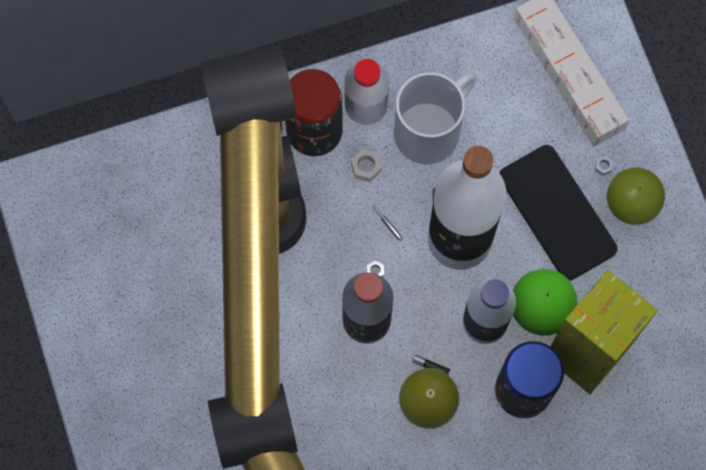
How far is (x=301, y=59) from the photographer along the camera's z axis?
2829 millimetres

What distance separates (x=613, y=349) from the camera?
1801mm

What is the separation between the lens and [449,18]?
2849 millimetres

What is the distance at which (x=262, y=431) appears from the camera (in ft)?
5.434

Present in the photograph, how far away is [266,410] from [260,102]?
304mm

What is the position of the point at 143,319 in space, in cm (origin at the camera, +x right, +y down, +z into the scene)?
(-24.3, 9.8, 201.3)

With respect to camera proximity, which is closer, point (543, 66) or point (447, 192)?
point (447, 192)

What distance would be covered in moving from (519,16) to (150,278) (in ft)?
1.771

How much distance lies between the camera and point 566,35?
2068mm

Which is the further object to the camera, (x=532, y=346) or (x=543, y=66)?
(x=543, y=66)

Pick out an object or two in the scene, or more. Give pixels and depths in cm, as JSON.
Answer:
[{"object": "bottle", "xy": [367, 308], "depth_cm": 187.7}]

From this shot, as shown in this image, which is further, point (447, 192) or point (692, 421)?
point (692, 421)

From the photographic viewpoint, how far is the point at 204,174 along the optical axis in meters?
2.060

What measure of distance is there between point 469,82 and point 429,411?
0.394 metres

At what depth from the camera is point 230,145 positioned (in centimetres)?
158.0

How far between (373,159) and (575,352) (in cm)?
34.9

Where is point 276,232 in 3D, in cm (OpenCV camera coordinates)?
(-7.1, -0.2, 162.2)

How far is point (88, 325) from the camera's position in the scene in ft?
6.597
